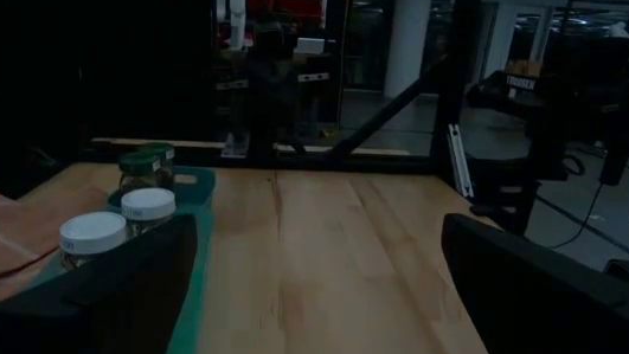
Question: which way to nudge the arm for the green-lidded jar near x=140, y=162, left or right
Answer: left

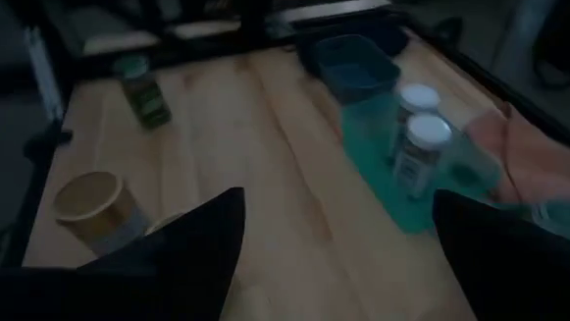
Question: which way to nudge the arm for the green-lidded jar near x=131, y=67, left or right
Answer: left

